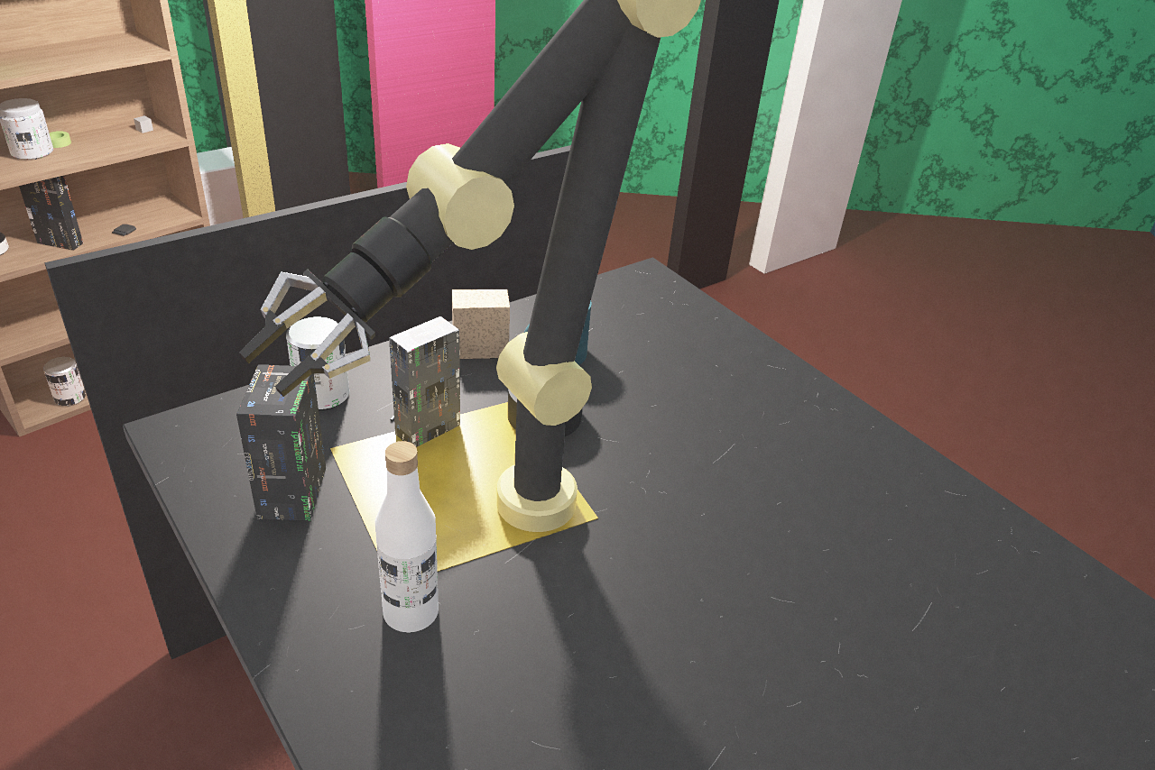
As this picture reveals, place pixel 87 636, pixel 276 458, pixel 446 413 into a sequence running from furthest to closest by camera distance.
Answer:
pixel 87 636 > pixel 446 413 > pixel 276 458

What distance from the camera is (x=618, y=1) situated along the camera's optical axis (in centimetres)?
80.3

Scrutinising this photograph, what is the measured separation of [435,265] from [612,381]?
501 millimetres

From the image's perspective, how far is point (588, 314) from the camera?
4.458 ft

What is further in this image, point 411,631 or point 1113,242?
point 1113,242

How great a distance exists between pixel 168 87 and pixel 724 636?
1912 mm

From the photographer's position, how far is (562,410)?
3.341ft

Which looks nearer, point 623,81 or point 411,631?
point 623,81

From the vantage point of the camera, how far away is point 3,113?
2.03 m

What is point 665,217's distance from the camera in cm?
351.1

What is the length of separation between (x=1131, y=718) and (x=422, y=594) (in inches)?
29.56

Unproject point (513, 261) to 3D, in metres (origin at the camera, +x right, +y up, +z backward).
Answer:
(-0.124, 0.241, -1.810)

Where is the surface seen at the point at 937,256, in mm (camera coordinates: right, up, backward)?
(1326, 474, -3411)

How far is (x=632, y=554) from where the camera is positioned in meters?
1.10

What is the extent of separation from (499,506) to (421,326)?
24.7 centimetres

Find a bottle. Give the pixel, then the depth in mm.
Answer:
[406,545], 908 mm

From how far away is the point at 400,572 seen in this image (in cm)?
93.2

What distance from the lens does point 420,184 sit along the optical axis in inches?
34.93
